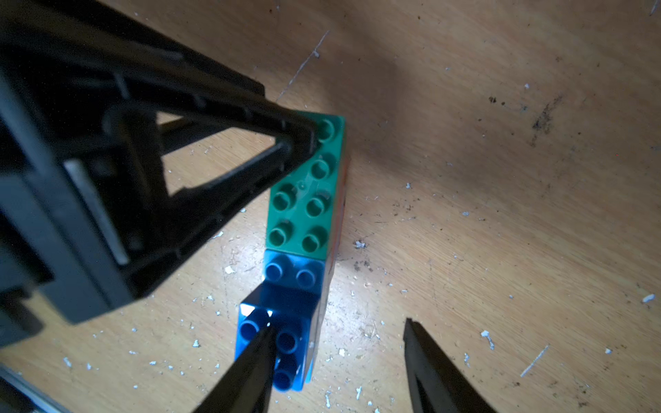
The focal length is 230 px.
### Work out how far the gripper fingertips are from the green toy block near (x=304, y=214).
5.1 centimetres.

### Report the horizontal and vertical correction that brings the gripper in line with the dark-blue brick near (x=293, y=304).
1.8 centimetres to the left; 0.7 centimetres up.

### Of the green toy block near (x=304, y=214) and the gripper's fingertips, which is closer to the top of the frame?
The green toy block near (x=304, y=214).

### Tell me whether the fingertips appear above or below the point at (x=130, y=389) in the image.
Above.

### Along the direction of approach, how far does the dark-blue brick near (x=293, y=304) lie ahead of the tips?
0.9 centimetres.

